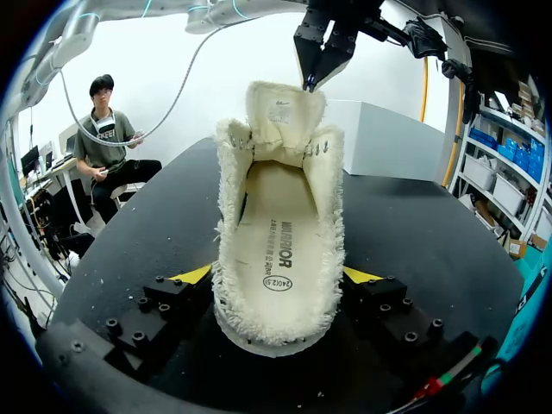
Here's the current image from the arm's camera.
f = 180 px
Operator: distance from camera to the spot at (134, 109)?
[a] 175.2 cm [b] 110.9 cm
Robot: b
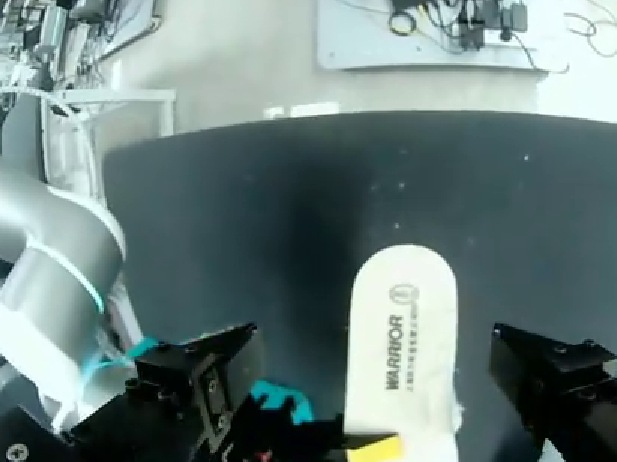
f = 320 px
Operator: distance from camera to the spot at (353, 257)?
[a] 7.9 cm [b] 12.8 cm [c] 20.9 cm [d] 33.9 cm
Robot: d
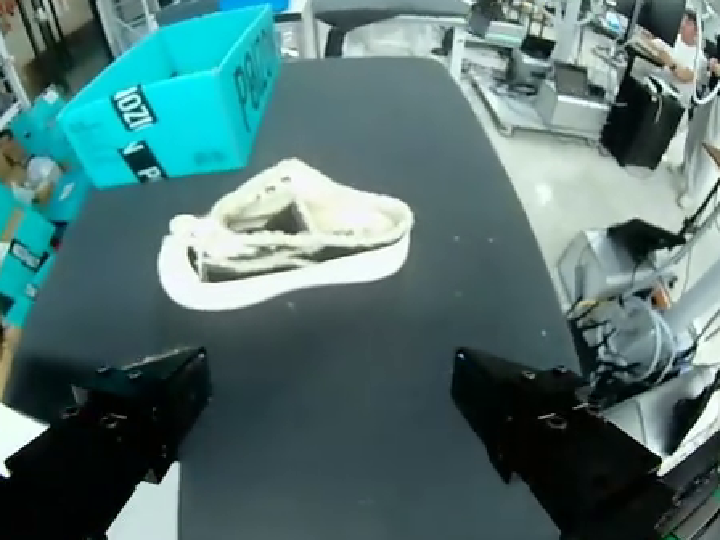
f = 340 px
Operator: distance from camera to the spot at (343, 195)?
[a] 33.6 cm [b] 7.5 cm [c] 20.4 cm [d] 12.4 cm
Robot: a
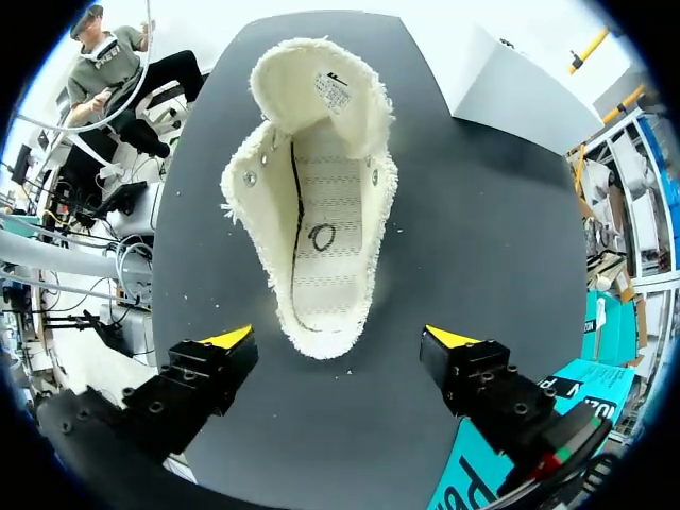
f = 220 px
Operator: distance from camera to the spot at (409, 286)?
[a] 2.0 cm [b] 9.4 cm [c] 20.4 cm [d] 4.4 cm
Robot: c
